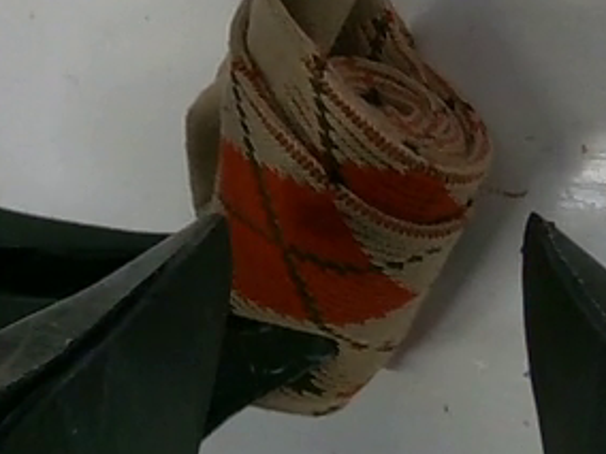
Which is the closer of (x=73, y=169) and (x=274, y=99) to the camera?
(x=274, y=99)

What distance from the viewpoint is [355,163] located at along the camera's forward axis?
14.9 cm

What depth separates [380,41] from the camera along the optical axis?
0.531ft

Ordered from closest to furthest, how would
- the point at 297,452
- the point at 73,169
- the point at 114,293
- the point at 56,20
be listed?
the point at 114,293 < the point at 297,452 < the point at 56,20 < the point at 73,169

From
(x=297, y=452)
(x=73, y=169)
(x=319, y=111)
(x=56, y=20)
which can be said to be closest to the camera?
(x=319, y=111)

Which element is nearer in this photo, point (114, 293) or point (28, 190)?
point (114, 293)

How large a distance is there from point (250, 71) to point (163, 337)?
59 mm

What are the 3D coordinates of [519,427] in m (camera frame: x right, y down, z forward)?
(0.051, 0.047, 0.199)

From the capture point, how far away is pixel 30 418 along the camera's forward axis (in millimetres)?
78

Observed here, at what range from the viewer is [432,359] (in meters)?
0.214

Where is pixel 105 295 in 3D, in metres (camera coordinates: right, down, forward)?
(-0.025, 0.008, 0.112)

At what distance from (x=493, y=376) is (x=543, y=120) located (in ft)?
0.217

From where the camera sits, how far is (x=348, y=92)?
14.7cm

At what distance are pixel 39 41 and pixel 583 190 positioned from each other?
0.758ft

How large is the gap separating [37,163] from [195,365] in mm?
247

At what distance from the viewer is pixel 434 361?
21.4 cm

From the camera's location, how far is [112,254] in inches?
7.38

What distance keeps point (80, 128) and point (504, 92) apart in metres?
0.193

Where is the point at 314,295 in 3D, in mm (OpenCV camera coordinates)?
(3, 13, 172)

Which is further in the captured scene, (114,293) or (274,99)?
(274,99)

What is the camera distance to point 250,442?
293mm

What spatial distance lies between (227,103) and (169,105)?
0.111 meters

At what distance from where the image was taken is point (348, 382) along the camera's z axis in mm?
203
